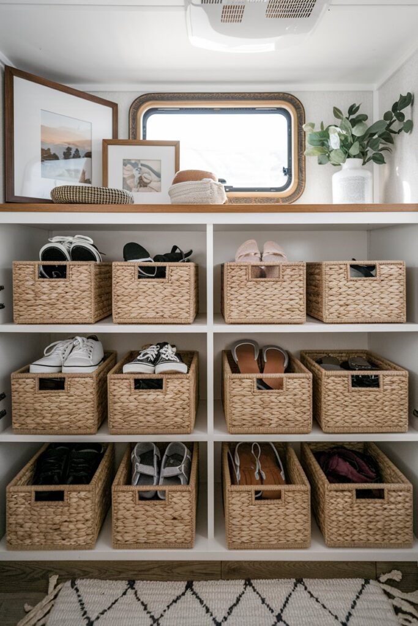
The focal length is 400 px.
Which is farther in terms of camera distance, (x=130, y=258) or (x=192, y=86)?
(x=192, y=86)

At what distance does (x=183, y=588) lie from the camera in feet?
5.19

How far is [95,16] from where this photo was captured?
59.9 inches

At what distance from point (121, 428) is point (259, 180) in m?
1.41

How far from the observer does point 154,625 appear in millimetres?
1411

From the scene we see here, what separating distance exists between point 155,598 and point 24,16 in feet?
7.41

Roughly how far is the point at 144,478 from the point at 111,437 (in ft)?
0.79

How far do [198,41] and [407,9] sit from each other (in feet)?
2.59

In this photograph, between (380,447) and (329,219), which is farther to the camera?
(380,447)

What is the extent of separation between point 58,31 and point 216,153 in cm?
87

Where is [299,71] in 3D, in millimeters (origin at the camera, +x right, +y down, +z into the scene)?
(434, -1156, 1938)

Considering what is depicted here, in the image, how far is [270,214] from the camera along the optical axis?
1607mm

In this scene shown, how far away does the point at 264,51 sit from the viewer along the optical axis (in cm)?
172

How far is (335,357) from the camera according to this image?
1.97 meters

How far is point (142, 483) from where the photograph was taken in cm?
168

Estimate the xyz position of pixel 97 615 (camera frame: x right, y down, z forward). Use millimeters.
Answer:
(-402, 1085, 1451)

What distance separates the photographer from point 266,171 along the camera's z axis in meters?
2.13

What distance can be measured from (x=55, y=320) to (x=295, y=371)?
105 centimetres

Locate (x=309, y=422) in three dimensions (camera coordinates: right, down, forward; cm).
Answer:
(41, 44, 164)

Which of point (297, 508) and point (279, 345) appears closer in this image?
point (297, 508)

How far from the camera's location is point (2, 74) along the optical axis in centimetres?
177
